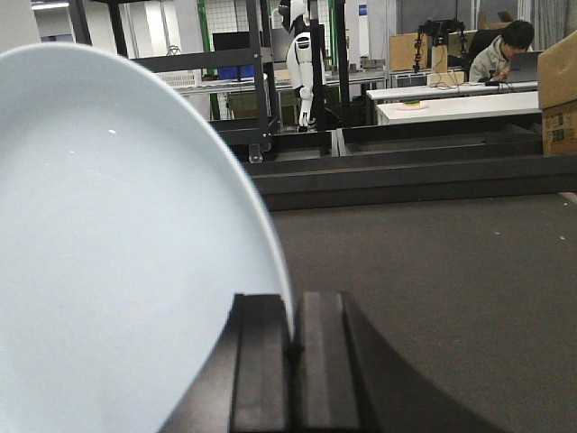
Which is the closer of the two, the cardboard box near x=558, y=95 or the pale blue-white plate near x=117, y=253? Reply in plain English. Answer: Of the cardboard box near x=558, y=95 and the pale blue-white plate near x=117, y=253, the camera is closer to the pale blue-white plate.
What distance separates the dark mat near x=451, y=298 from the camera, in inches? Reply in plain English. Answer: Along the camera's viewing axis, the dark mat near x=451, y=298 is 24.6 inches out.
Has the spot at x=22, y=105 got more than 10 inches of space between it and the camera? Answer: No
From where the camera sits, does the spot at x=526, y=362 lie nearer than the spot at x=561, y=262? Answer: Yes
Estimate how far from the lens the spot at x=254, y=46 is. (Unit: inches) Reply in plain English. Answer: From the lens, the spot at x=254, y=46 is about 65.8 inches away.
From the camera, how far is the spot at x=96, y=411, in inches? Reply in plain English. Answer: In camera coordinates, the spot at x=96, y=411 has a depth of 6.1 inches.
